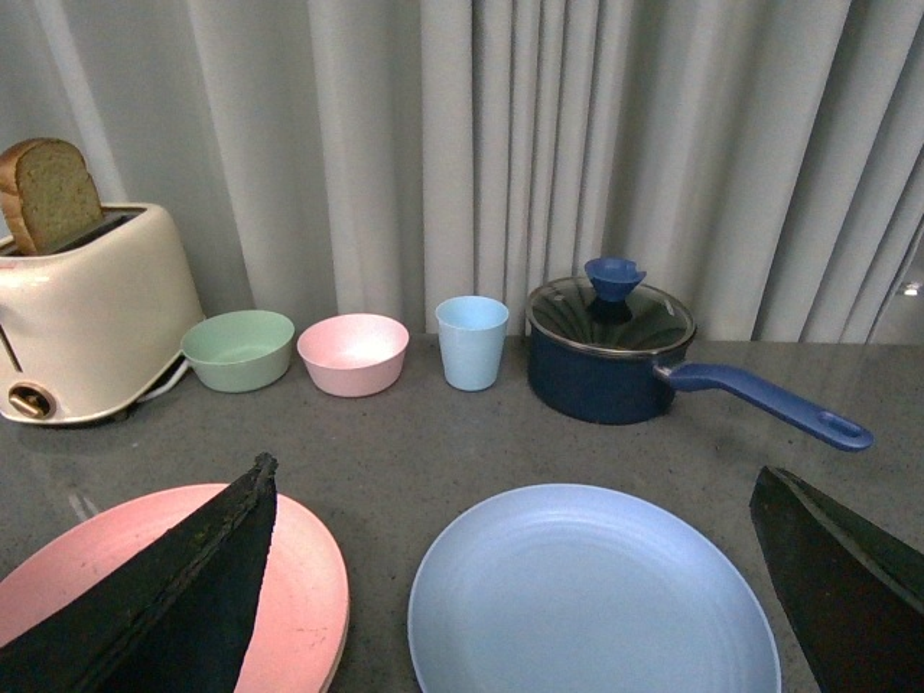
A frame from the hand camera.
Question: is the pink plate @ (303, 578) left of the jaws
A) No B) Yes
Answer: B

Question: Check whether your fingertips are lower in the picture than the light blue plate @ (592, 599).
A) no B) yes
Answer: A

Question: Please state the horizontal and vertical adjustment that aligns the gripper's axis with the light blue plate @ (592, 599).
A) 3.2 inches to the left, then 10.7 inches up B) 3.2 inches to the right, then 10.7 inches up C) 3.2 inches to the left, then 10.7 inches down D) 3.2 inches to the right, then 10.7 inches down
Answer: D

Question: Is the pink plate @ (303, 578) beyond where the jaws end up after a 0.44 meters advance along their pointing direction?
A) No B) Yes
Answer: A

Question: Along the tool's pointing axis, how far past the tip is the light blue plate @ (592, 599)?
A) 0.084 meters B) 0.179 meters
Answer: B

